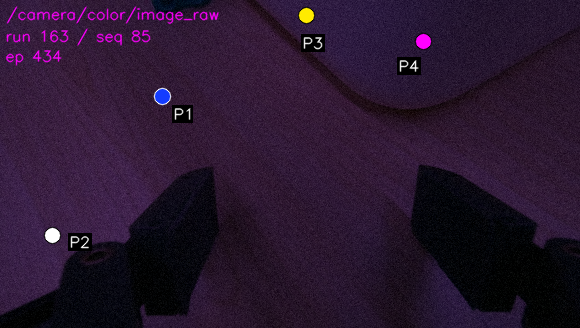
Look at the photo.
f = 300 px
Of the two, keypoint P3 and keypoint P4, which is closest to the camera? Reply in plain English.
For keypoint P3 versus keypoint P4, closer to the camera is keypoint P4.
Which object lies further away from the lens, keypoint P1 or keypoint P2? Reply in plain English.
Of keypoint P1 and keypoint P2, the one sitting further away is keypoint P1.
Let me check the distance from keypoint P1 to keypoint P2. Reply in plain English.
The direct distance between keypoint P1 and keypoint P2 works out to 7 centimeters.
